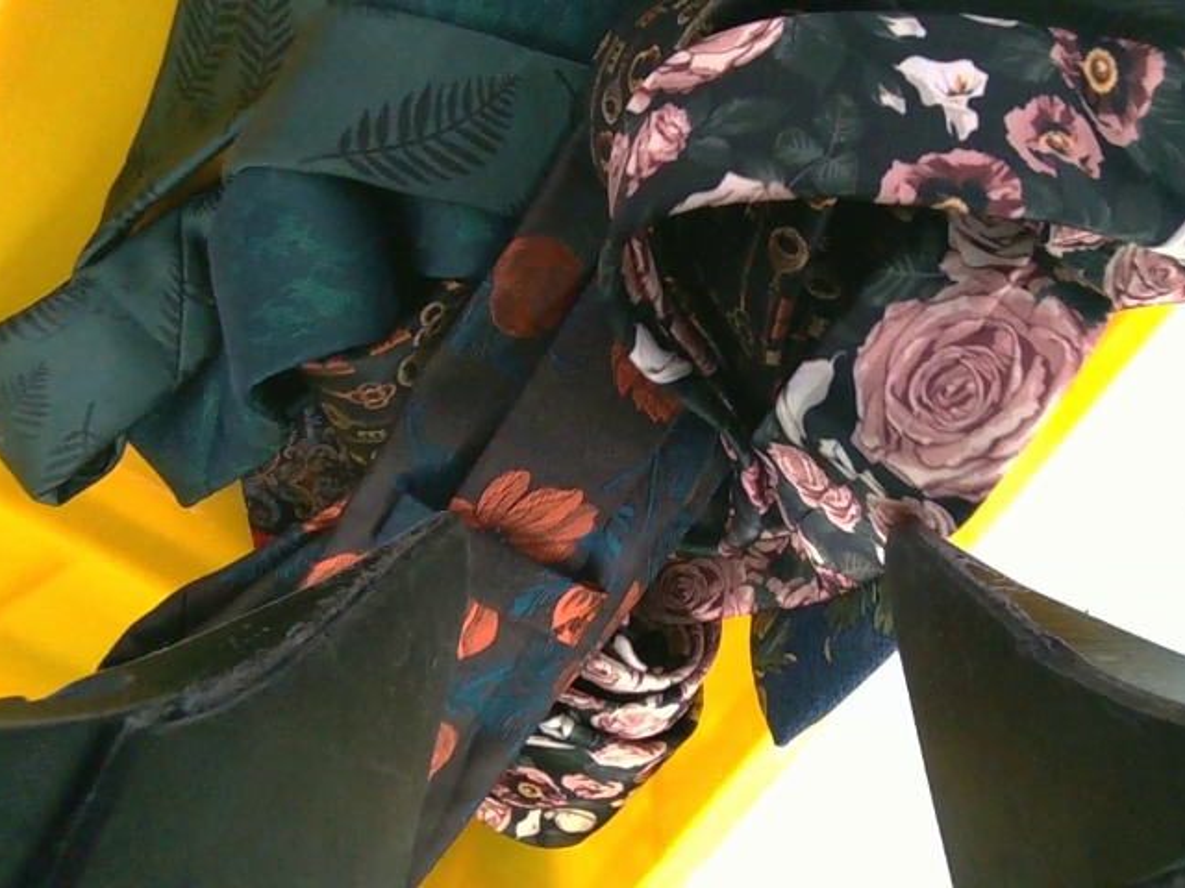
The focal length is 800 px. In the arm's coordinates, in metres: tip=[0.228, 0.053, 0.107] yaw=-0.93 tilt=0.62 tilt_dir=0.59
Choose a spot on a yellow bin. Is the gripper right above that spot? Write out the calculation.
Yellow bin: pixel (26, 581)
Spot straight below the gripper: (666, 488)
Gap right in the picture: about -0.184 m
Gap up in the picture: about -0.041 m
Picture right, in the arm's axes = (cos(yaw), sin(yaw)) = (cos(-0.93), sin(-0.93)) = (0.598, -0.802)
Picture up, in the arm's axes = (-sin(yaw), cos(yaw)) = (0.802, 0.598)
Move = gap right * picture right + gap up * picture up = -0.184 * (0.598, -0.802) + (-0.041) * (0.802, 0.598) = (-0.143, 0.123) m
Goal = tip + move = (0.228, 0.053) + (-0.143, 0.123) = (0.085, 0.176) m
Distance to move = sqrt((-0.143)^2 + 0.123^2) = 0.189 m
Lined up (within 0.02 m)? 0.189 >= 0.02, so no
